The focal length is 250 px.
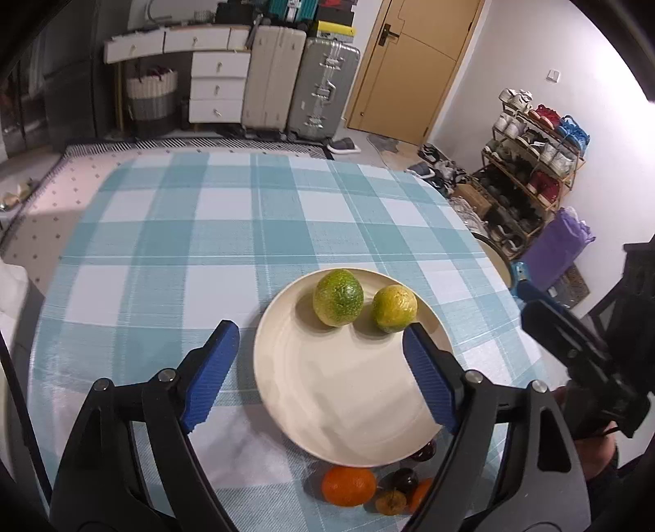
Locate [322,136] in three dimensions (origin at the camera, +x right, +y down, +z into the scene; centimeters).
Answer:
(1.2, -86.5, 168.8)

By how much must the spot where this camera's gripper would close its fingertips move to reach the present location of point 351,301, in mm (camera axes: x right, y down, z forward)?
(30, 11, 117)

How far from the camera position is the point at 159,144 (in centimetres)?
133.4

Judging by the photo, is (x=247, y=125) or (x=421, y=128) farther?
(x=421, y=128)

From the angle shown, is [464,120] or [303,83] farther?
[464,120]

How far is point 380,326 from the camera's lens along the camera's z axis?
0.263m

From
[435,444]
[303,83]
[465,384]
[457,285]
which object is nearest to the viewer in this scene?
[465,384]

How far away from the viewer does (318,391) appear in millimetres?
216

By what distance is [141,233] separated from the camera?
11.00 inches

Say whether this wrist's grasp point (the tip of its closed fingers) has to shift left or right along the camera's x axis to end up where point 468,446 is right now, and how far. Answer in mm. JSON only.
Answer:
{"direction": "right", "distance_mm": 45}

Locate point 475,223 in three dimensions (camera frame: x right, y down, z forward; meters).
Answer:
(1.076, -0.227, 1.518)

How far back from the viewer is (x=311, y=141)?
67.37 inches

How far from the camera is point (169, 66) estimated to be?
1120mm

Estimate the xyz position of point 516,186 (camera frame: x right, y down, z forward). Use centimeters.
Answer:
(153.4, -54.8, 148.4)

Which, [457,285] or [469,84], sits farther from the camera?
[469,84]

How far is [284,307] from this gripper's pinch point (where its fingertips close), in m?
0.131

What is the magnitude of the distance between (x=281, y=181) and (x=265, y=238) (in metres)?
0.145

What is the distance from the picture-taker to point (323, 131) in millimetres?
1648

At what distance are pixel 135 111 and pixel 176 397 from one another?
198.8 centimetres

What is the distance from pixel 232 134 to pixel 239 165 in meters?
1.429

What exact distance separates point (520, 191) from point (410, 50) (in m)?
1.578

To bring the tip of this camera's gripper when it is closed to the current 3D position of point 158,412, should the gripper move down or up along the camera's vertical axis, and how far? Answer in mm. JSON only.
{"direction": "down", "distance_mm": 19}

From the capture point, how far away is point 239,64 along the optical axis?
1155 millimetres

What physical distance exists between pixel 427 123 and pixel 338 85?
56.54 inches

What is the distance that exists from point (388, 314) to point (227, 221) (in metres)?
0.249

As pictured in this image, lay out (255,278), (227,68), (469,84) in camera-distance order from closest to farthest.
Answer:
(255,278) → (227,68) → (469,84)

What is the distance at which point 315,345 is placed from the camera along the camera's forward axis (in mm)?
249
